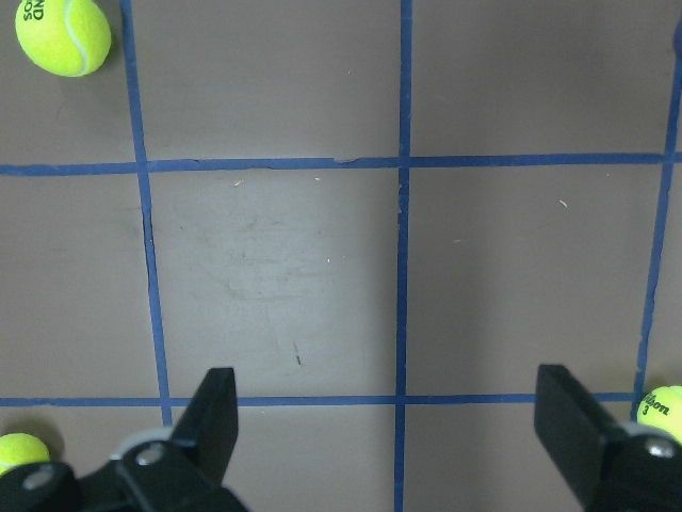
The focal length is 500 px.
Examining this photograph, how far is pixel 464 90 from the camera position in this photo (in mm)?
438

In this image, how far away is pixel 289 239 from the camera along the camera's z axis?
18.46 inches

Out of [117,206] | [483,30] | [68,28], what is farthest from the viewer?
[117,206]

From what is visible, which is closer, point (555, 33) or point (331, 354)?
point (555, 33)

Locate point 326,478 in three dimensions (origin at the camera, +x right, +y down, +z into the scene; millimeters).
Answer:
(-25, 237, 527)

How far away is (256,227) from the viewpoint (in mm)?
467

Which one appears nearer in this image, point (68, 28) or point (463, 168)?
point (68, 28)

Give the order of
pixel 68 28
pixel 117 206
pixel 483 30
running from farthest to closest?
pixel 117 206
pixel 483 30
pixel 68 28

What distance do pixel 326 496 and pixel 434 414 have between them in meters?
0.148

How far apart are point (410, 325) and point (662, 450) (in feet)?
1.291

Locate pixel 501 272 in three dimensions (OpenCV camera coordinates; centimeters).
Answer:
(14.4, 1.8, 47.5)

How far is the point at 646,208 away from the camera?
461 millimetres

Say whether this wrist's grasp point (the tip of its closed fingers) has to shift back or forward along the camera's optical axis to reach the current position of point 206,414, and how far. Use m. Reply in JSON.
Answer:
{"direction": "back", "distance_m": 0.043}

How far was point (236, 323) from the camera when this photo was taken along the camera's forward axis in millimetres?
488

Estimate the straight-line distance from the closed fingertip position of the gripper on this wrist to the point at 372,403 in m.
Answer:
0.366

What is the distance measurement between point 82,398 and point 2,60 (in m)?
0.327

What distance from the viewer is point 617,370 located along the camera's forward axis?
1.632ft

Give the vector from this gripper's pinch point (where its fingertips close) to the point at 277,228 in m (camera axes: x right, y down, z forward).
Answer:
(-0.079, -0.062, 0.307)

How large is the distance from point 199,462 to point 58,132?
43.7cm

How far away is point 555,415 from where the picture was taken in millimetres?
130

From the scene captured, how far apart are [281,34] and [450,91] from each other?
0.154 meters

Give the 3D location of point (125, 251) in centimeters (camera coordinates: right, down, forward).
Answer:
(-21.3, -0.3, 47.2)

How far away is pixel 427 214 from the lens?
463 mm

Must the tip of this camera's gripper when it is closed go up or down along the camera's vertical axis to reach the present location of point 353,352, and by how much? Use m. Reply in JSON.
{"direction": "down", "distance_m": 0.059}

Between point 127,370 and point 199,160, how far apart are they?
225 mm

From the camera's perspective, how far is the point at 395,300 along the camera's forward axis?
1.580 ft
